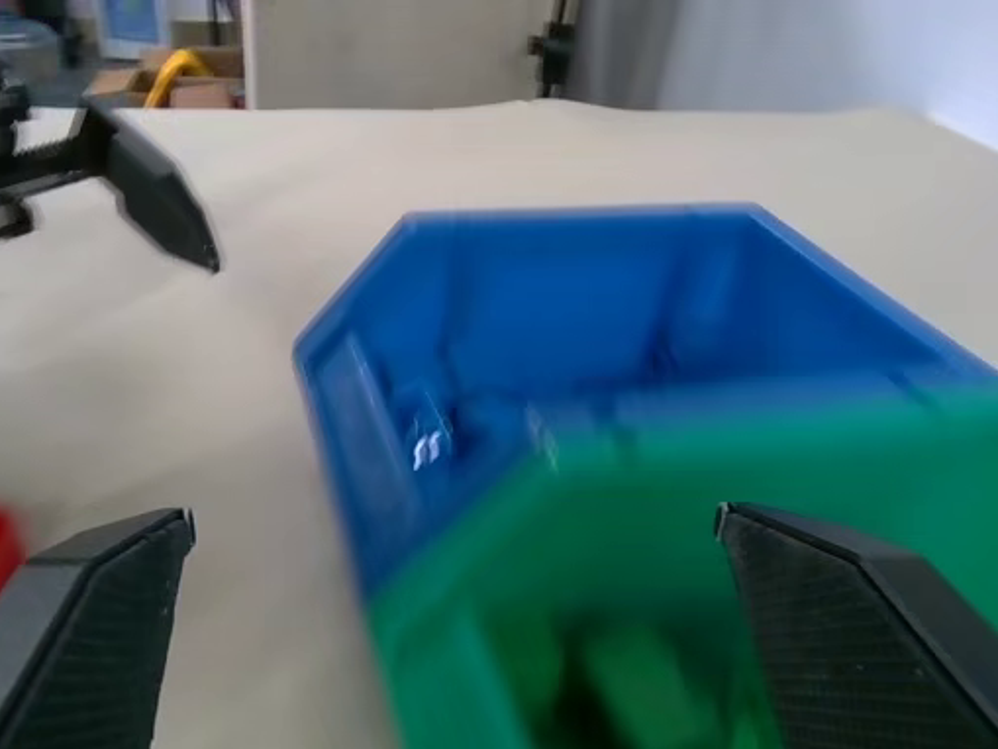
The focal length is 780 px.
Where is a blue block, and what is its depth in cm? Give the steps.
Pixel: (487, 328)
Endpoints: (316, 430), (829, 256)
Span in the image = √((829 - 316)² + (430 - 256)²) = 542 px
Real span ≈ 18.0 cm
Depth = focal length × real span / span in the image = 780 × 18.0 / 542 = 25.9 cm
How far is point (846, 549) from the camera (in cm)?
7.7
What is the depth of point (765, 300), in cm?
27.7
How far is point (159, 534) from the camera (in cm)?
9.1
